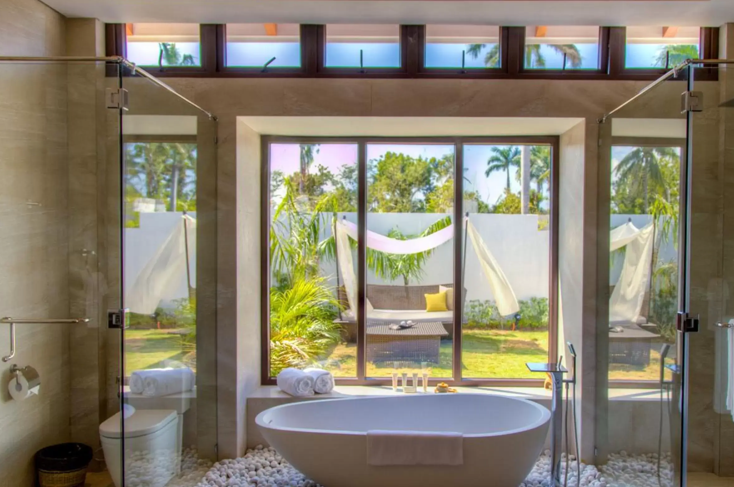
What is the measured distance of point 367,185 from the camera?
457 cm

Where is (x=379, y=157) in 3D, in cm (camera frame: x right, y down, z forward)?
(10, -67, 456)

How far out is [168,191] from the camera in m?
3.41

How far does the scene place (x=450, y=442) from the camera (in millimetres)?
3034

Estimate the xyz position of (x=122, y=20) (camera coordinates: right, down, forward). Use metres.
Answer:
(-1.55, -1.42, 3.85)

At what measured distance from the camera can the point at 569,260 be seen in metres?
4.12

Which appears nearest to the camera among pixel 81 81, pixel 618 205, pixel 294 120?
pixel 81 81

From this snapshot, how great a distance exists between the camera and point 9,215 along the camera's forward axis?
9.77 ft

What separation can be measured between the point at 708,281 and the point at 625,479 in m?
1.37

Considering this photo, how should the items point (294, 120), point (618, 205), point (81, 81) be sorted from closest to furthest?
point (81, 81), point (618, 205), point (294, 120)

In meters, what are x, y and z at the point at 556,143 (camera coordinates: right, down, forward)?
(1.45, -0.76, 4.38)

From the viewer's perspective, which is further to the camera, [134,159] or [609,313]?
[609,313]

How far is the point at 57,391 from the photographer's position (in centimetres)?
297

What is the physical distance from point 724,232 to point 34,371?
345cm

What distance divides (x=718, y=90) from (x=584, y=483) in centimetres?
242

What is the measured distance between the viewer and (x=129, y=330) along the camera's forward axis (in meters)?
2.95

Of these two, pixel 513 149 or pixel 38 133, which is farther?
pixel 513 149

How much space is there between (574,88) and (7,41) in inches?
132

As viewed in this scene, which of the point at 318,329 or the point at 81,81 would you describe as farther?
the point at 318,329

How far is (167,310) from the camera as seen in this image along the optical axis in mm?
3399

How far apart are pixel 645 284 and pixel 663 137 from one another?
787 millimetres

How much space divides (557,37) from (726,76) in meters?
1.40

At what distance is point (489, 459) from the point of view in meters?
3.08
